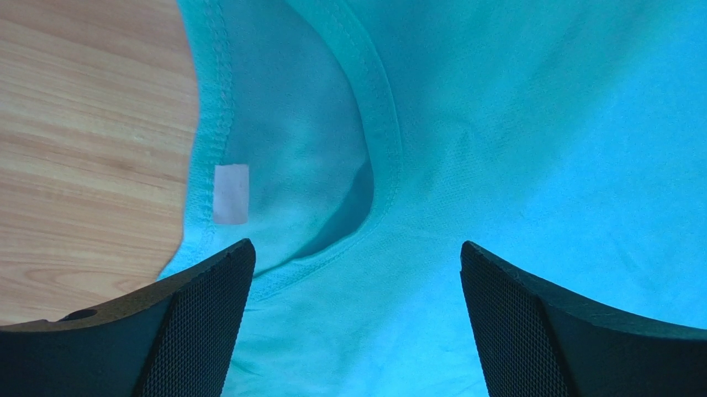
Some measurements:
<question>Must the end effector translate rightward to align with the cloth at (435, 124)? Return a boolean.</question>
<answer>True</answer>
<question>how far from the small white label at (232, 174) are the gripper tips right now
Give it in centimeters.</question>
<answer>6.4 centimeters</answer>
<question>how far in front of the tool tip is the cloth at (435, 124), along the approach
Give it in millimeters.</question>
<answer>43 millimeters</answer>
